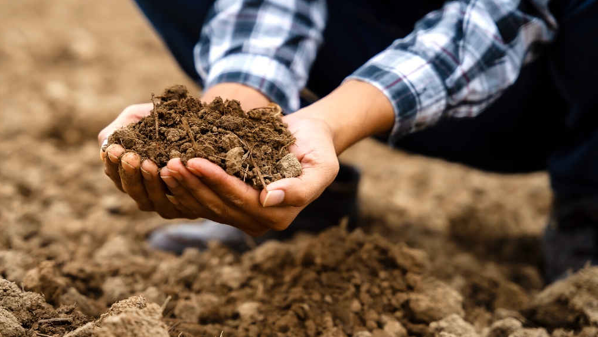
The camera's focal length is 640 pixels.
The range from the camera to the dark shoe @ 305,222 is 70 centimetres.
The estimated depth of the soil clump @ 213,136 from the camera is 47 centimetres.
By my estimate, point 221,27 is 61 centimetres from the camera.
